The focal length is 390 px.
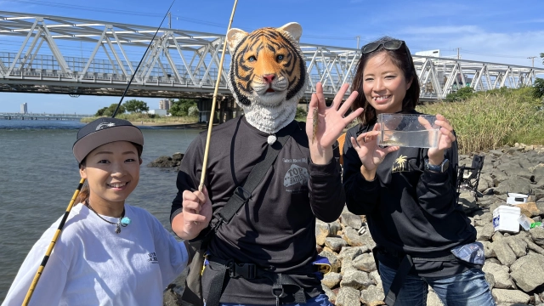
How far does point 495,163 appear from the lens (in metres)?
9.34

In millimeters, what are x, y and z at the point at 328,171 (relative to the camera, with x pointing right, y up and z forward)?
(263, -85, 1825)

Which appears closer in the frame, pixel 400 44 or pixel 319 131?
pixel 319 131

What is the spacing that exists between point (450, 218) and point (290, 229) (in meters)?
0.89

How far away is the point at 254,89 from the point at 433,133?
3.22ft

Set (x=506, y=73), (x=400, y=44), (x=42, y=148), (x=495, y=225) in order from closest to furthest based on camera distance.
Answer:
(x=400, y=44)
(x=495, y=225)
(x=42, y=148)
(x=506, y=73)

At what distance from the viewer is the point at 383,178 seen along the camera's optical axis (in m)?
2.24

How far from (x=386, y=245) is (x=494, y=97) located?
13.9m

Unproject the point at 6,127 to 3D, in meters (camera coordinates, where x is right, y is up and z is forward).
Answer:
(-36.73, 3.58, 54.22)

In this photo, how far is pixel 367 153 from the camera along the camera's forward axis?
6.85ft

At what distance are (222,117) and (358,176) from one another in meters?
44.2

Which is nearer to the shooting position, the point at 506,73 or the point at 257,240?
the point at 257,240

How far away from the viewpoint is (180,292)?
497 cm

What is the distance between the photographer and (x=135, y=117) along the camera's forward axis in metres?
68.5

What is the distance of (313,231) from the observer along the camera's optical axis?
7.13 ft

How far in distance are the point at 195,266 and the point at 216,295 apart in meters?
0.23

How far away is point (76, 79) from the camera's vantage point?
32.9m

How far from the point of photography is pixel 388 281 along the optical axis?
235 cm

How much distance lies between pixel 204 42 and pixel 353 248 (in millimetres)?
43265

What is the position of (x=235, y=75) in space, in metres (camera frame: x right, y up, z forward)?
(-0.22, 0.47, 2.35)

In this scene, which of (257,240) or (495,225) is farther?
(495,225)

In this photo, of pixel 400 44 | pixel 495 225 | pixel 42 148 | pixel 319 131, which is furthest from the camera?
pixel 42 148

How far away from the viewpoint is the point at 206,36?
141 feet
